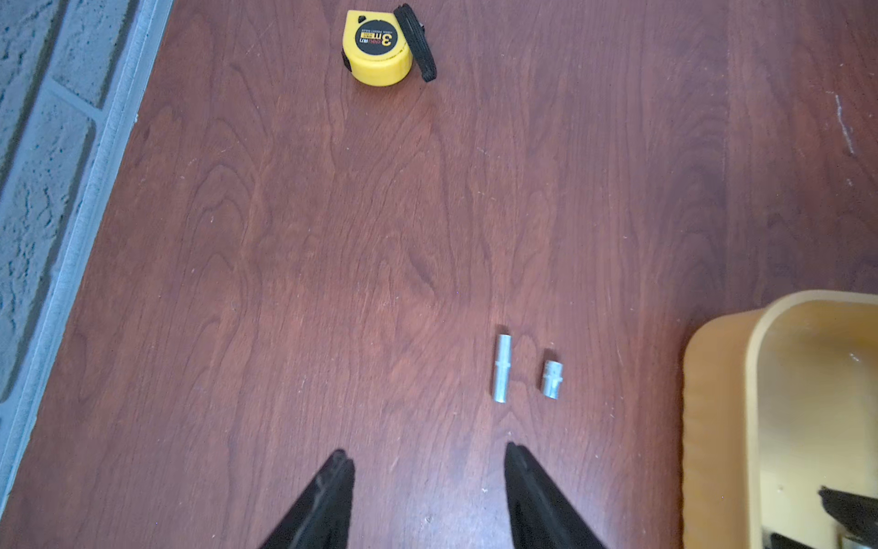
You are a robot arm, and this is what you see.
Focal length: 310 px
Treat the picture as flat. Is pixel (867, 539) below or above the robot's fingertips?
Below
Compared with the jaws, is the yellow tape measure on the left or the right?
Left
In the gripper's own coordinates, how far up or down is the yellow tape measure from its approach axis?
13.8 cm up
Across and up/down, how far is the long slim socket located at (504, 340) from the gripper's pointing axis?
5.4 cm to the right, 5.8 cm down
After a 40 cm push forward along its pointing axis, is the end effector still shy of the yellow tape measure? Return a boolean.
False
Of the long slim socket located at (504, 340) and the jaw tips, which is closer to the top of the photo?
The long slim socket located at (504, 340)
